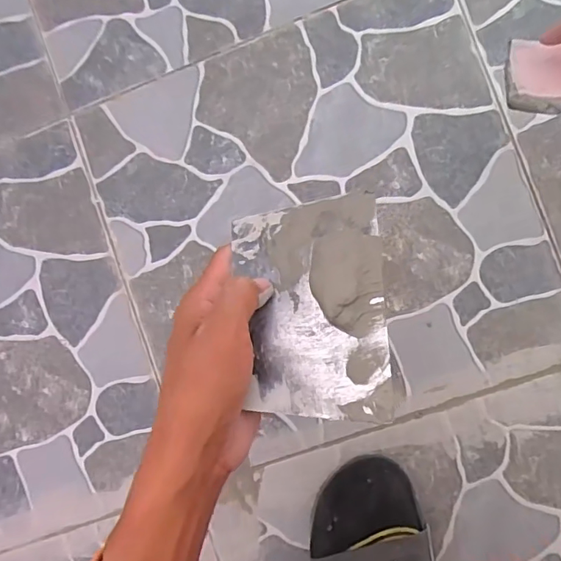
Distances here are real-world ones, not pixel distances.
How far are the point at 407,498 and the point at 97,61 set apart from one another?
52.2 centimetres

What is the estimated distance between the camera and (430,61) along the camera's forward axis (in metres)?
0.457

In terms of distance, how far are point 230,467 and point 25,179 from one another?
0.398 m

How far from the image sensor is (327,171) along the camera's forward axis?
1.529 feet

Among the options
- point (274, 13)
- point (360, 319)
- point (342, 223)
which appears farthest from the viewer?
point (274, 13)

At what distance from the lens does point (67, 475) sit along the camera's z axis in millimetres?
488

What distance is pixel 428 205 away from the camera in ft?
1.501

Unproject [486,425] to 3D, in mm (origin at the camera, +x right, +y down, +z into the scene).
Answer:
(193, 136, 447)

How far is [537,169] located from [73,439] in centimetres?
52.7

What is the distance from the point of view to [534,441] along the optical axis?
0.442 meters

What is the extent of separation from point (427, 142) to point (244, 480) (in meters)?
0.375

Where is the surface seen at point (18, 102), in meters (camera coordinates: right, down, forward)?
(-0.276, -0.187, 0.503)

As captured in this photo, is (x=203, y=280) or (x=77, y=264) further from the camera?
(x=77, y=264)

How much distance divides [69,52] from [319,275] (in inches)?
15.72

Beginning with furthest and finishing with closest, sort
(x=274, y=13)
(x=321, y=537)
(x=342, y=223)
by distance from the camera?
(x=274, y=13), (x=321, y=537), (x=342, y=223)

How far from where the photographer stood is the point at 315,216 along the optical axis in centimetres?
30.7

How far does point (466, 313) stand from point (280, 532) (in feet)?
0.910

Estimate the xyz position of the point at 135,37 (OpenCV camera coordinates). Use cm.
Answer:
(-14.9, -25.0, 49.1)

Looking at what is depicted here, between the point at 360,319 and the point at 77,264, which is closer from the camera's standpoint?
the point at 360,319

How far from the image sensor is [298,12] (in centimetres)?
47.1

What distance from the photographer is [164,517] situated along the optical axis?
23.8cm

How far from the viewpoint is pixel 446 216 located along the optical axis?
45.6 centimetres

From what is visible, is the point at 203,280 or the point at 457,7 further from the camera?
the point at 457,7
